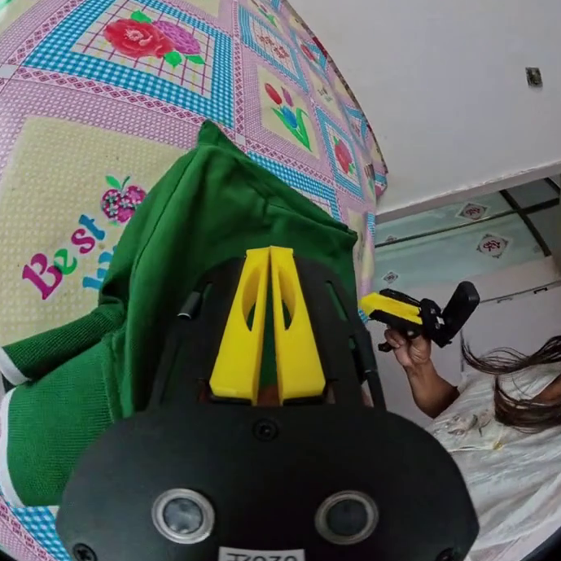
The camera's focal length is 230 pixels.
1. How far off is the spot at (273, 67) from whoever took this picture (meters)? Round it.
0.37 meters
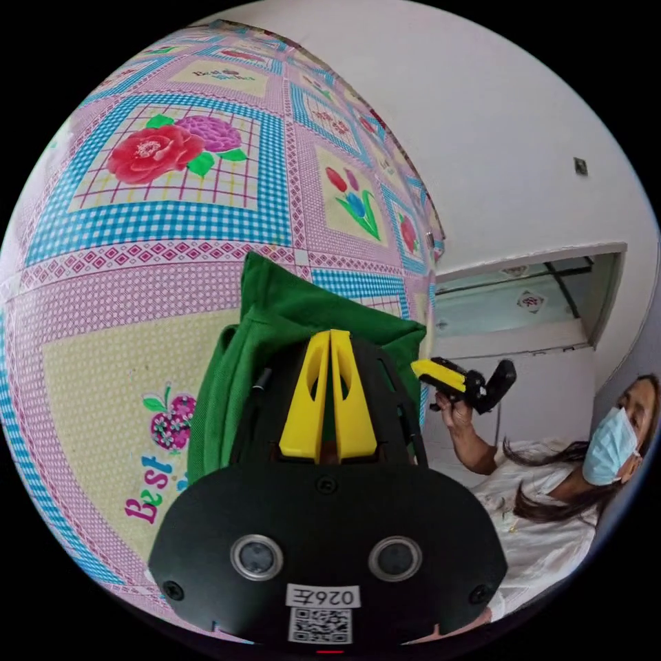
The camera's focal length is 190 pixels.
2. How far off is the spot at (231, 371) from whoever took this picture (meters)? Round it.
0.11 meters
